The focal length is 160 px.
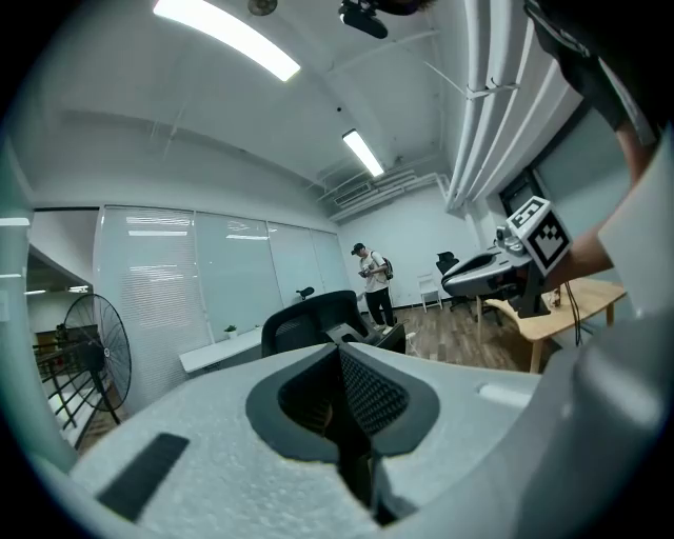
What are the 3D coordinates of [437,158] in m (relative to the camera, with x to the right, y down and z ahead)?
(2.145, -2.315, 2.686)

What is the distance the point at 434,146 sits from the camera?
250.8 centimetres

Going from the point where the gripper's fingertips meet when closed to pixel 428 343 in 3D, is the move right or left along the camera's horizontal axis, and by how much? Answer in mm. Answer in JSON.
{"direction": "right", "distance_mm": 1230}

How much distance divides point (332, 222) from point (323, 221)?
0.385 meters

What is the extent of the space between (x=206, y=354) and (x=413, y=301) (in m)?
3.730

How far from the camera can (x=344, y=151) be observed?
2.489m

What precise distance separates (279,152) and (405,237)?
2.996 metres

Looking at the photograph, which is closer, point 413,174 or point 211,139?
point 211,139

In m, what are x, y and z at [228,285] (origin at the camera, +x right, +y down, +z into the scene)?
(-1.326, 0.238, 1.707)

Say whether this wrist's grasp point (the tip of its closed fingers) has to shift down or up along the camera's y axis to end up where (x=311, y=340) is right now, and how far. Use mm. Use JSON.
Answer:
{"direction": "down", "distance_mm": 127}

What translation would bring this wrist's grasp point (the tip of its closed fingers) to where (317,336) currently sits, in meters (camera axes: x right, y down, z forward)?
(-0.056, 0.118, 0.257)

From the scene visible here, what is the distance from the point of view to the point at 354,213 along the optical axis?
3868 millimetres

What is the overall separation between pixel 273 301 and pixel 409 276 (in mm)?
2842

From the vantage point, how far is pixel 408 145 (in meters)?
2.458

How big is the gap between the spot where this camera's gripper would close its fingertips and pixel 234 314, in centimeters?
208.4

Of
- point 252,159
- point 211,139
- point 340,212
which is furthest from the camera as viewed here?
point 340,212

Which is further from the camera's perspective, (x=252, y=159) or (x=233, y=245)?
(x=252, y=159)

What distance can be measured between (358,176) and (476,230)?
254.3 centimetres

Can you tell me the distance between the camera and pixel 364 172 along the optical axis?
2.864 m

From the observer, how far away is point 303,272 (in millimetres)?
2832

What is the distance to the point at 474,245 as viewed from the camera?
2.576 m

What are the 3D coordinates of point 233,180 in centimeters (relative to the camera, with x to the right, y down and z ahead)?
(-155.0, -128.2, 195.8)

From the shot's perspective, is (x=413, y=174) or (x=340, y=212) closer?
(x=413, y=174)

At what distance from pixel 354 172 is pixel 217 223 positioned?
9.138 feet

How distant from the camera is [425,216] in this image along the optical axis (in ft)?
10.276

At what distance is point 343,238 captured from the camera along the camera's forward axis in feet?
13.589

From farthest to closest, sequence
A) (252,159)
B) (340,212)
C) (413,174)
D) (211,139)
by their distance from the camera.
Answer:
(340,212)
(413,174)
(252,159)
(211,139)
